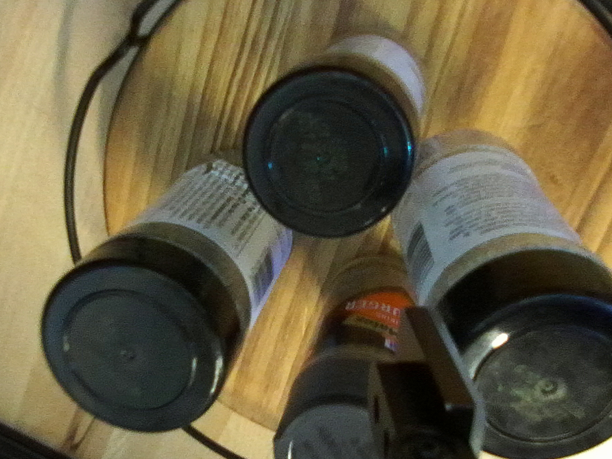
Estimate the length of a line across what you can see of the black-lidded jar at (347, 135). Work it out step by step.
Physical size ≈ 4.2 cm
Endpoints: (249, 119), (414, 147)
Apparent size = √((414 − 249)² + (147 − 119)²) = 167 px
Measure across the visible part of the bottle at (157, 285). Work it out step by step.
Physical size ≈ 4.9 cm
Endpoints: (116, 235), (228, 370)
Apparent size = √((228 − 116)² + (370 − 235)²) = 175 px
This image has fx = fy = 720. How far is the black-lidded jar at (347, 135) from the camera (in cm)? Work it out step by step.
Depth = focal length × physical size ÷ apparent size = 720 × 4.2 ÷ 167 = 18.1 cm
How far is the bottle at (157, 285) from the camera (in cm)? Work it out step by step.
Depth = focal length × physical size ÷ apparent size = 720 × 4.9 ÷ 175 = 20.2 cm
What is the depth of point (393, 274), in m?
0.291
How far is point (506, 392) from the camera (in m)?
0.143
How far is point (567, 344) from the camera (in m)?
0.139
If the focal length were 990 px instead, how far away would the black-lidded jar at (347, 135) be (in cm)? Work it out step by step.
Depth = focal length × physical size ÷ apparent size = 990 × 4.2 ÷ 167 = 24.9 cm
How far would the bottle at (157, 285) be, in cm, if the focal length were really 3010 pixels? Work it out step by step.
Depth = focal length × physical size ÷ apparent size = 3010 × 4.9 ÷ 175 = 84.3 cm
